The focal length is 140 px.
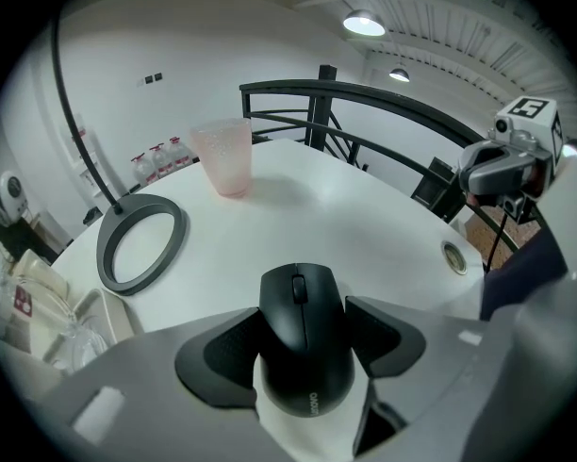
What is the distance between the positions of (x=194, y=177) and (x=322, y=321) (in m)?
0.32

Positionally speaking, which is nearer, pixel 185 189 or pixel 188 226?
pixel 188 226

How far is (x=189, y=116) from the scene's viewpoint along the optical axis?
1449mm

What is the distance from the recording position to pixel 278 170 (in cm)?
27.3

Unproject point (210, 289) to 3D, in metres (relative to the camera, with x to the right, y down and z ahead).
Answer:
(-0.073, 0.055, 0.119)

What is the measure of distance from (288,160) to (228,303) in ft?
0.98

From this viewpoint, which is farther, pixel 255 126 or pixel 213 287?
pixel 255 126

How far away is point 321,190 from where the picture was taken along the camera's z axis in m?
0.23

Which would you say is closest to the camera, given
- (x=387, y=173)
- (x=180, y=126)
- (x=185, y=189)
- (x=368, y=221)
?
(x=368, y=221)

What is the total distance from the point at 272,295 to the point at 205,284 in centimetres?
7.2

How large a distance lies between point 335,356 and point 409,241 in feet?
0.61

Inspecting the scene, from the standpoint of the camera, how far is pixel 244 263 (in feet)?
0.46

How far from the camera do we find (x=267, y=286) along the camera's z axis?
0.11 meters

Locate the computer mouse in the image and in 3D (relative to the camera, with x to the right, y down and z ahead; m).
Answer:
(304, 343), at (0.009, 0.071, 0.075)

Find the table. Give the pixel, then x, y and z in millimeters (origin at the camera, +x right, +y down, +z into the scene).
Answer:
[370, 230], at (111, -1, 177)

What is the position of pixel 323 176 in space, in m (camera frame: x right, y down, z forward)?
(0.069, -0.107, 0.265)

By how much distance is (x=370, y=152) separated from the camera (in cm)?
370.7

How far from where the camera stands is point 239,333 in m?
0.07

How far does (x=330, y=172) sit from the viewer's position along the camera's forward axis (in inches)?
11.09
